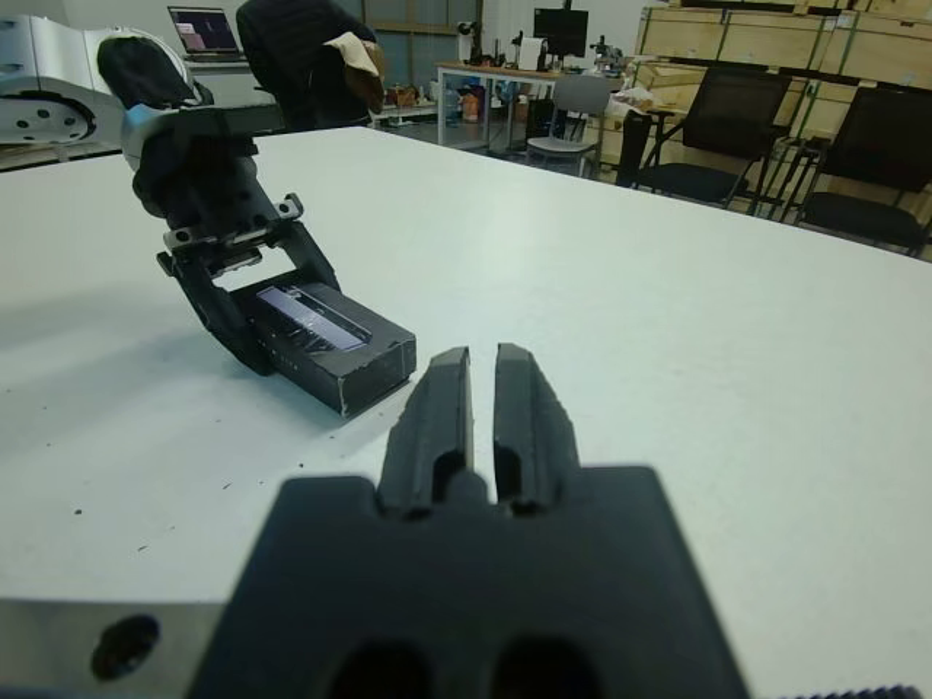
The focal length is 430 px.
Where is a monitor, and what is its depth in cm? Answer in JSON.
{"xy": [564, 28], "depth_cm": 319.9}
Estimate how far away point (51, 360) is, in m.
0.250
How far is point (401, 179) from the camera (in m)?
0.602
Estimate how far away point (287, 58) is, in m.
1.663
